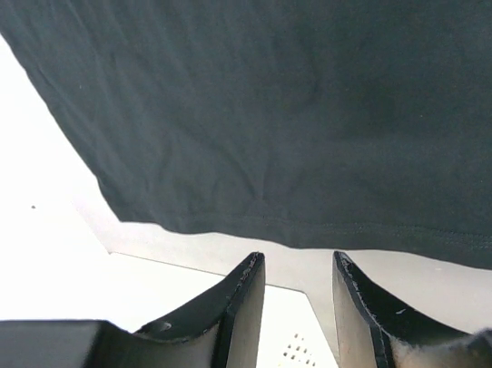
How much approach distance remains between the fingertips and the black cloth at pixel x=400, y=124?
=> 6.3cm
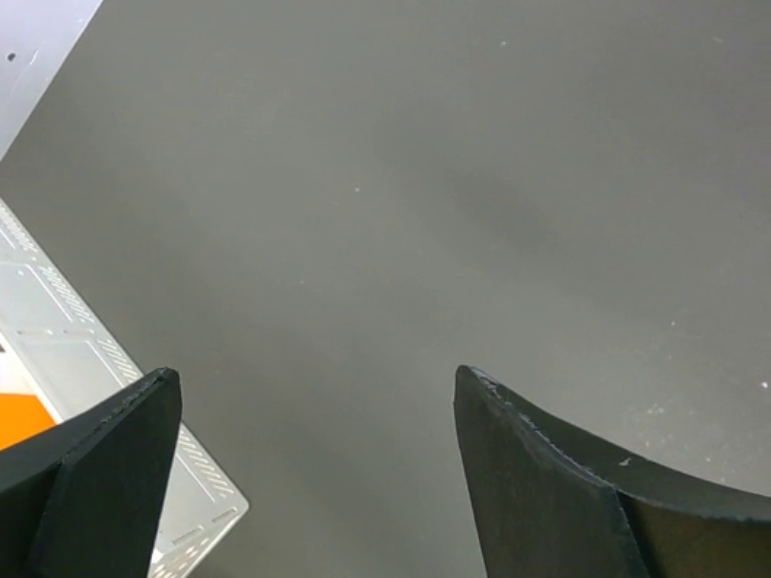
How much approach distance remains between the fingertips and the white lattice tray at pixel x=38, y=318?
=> 15.2cm
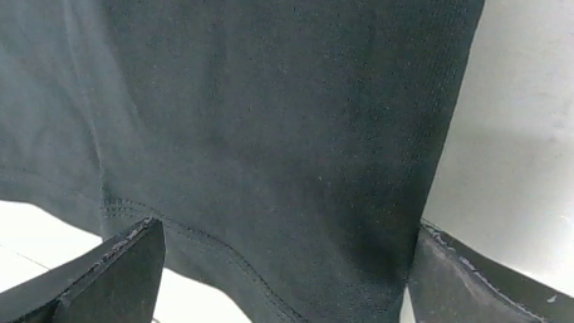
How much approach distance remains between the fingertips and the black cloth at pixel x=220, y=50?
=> 4.2cm
